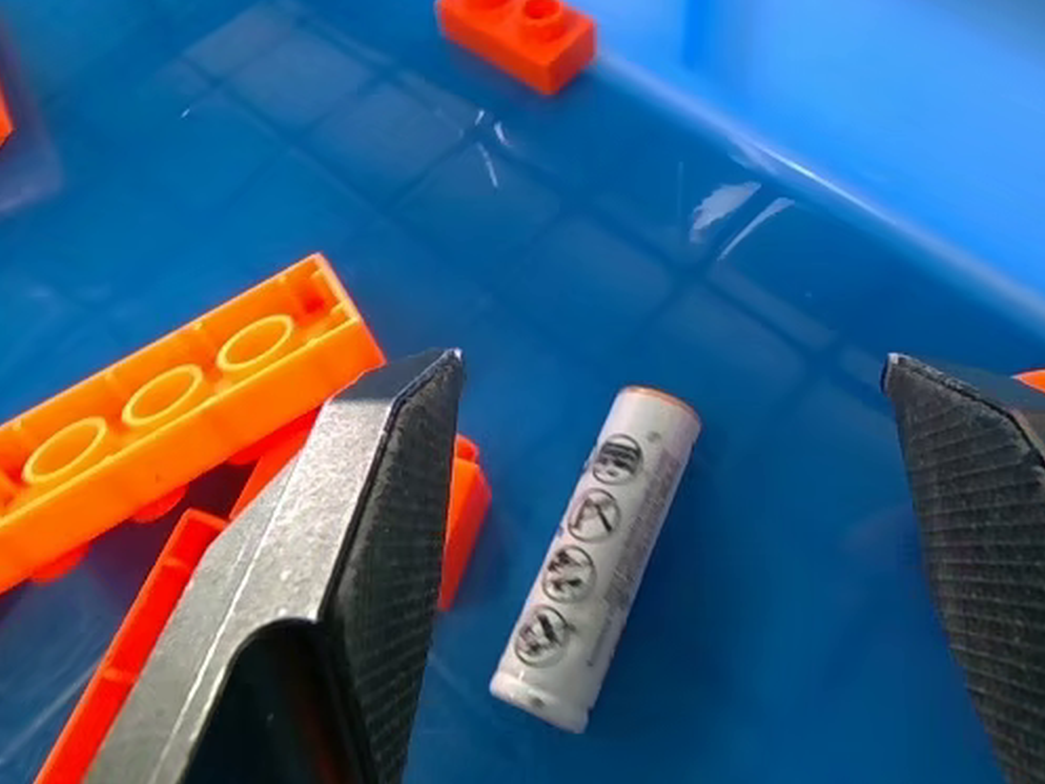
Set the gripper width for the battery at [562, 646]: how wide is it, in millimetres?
The battery at [562, 646] is roughly 14 millimetres across.
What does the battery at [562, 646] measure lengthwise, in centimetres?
In real life, the battery at [562, 646] is about 5.1 centimetres long.
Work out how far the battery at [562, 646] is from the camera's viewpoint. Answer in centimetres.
The battery at [562, 646] appears at a camera distance of 11.5 centimetres.
